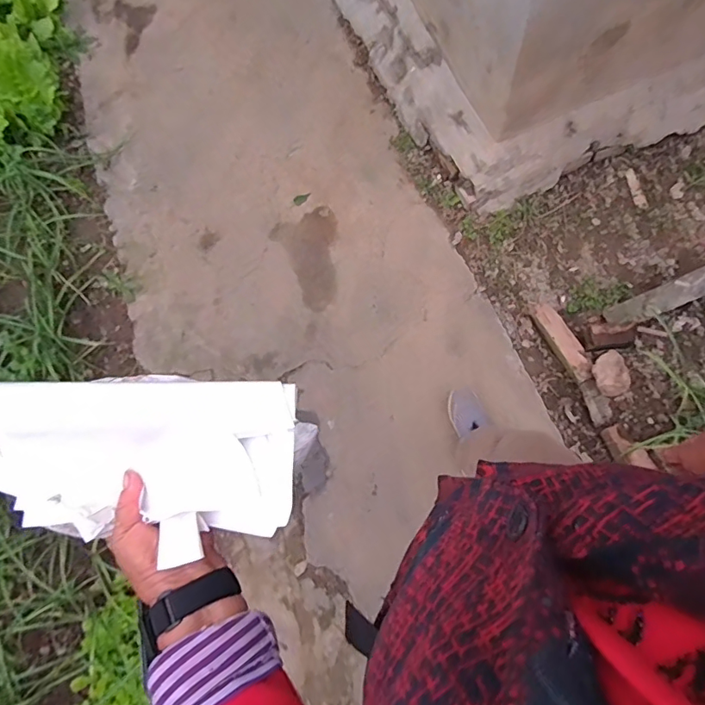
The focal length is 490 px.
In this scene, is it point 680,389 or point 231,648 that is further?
point 680,389

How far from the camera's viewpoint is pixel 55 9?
1.55 meters

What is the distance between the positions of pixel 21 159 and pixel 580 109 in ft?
5.09

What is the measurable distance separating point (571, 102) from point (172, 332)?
1.23 meters

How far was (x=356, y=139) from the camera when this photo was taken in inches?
58.66

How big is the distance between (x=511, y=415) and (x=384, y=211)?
2.228 feet

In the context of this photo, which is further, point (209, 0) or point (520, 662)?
point (209, 0)

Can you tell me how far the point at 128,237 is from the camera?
143.7cm

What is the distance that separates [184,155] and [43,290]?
555 millimetres

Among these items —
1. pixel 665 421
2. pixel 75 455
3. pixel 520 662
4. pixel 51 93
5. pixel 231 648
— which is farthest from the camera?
pixel 51 93

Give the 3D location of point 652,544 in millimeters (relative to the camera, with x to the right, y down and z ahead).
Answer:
(114, 73, 184)

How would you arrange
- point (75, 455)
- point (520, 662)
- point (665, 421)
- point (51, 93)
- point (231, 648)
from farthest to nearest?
1. point (51, 93)
2. point (665, 421)
3. point (75, 455)
4. point (231, 648)
5. point (520, 662)

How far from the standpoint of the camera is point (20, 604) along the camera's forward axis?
1.14m

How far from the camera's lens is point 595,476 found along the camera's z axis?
1.014 feet

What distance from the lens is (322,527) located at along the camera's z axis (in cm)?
123.7

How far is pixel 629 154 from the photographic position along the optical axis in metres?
1.37

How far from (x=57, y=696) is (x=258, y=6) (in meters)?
1.97

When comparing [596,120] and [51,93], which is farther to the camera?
[51,93]

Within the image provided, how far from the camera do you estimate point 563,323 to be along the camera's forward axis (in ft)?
3.99

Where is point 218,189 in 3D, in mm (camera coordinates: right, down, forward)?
(-400, -490, 1473)

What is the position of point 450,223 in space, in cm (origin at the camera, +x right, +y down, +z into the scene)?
(28.5, -37.4, 139.8)

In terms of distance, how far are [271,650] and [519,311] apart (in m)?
1.12

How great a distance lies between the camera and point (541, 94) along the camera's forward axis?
116.3 centimetres
